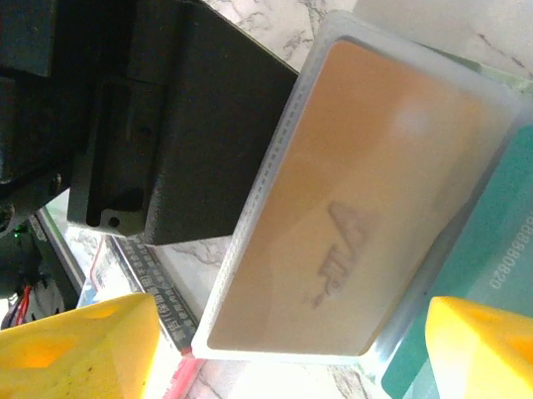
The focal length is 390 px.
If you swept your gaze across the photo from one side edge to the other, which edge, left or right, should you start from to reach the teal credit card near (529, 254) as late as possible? Left
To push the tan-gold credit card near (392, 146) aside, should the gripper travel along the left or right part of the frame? Right
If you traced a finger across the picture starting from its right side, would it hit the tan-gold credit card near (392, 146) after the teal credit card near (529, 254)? Yes
